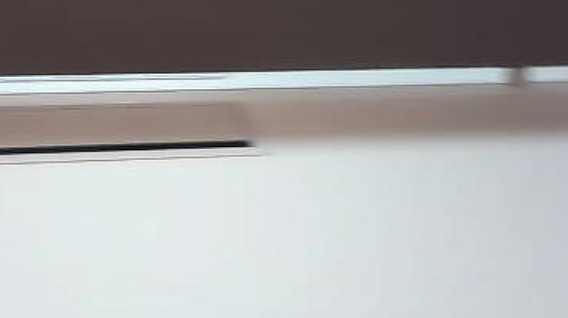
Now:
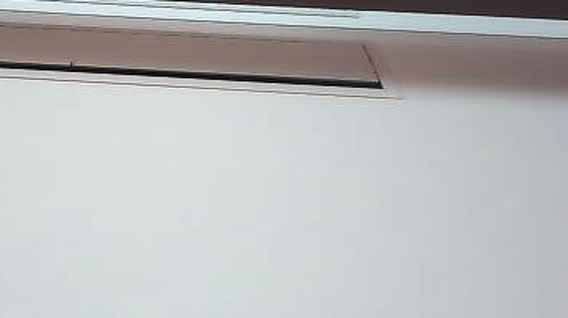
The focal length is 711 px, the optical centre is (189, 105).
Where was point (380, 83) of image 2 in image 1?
[251, 141]
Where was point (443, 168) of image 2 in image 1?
[313, 216]
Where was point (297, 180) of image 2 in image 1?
[181, 244]
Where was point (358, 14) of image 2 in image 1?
[219, 76]
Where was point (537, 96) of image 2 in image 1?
[388, 140]
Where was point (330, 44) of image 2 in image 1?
[200, 107]
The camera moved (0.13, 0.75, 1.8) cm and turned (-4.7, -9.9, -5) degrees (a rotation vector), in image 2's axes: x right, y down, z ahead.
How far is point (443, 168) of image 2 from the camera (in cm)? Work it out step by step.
Same point in image 1: (313, 216)
Lens distortion: small
Without the rotation = (313, 216) rotated by (4.7, 9.9, 5) degrees = (435, 177)
Disparity in y = 177 - 168 = 9 px, too small to triangulate
Depth ≈ 46.0 cm
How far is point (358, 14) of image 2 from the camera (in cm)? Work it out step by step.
Same point in image 1: (219, 76)
Lens distortion: small
Without the rotation = (219, 76) rotated by (4.7, 9.9, 5) degrees = (350, 24)
Disparity in y = 24 - 14 = 10 px
Pixels from centre = 24 - 105 = -81 px
Depth = (focal length × move down - pixels from centre × move ahead) / disparity = (711 × 0.75 - (-81) × 1.8) / 10 = (533.25 - (-145.8)) / 10 = 679.05 / 10 = 67.9 cm
